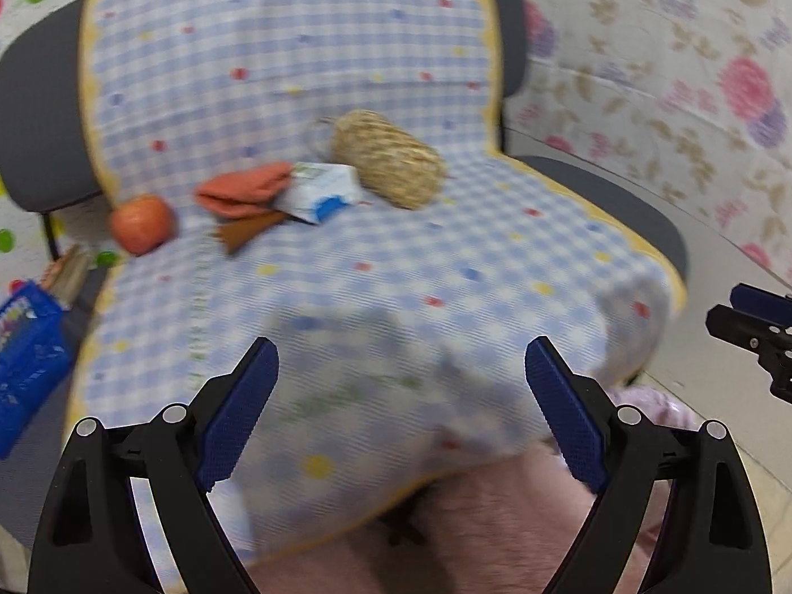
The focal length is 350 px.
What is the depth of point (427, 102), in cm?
46.5
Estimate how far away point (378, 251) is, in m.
0.304
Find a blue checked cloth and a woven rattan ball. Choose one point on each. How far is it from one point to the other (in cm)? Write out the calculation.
Blue checked cloth: at (401, 322), depth ≈ 23.6 cm
Woven rattan ball: at (395, 166), depth ≈ 34.7 cm
Difference across the image ≈ 13.4 cm
Depth difference = 34.7 − 23.6 = 11.1 cm
Straight-line distance = √(difference across the image² + depth difference²) = √(13.4² + 11.1²) = 17.4 cm
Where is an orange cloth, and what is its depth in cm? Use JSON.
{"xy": [231, 194], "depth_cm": 32.7}
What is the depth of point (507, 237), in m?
0.333
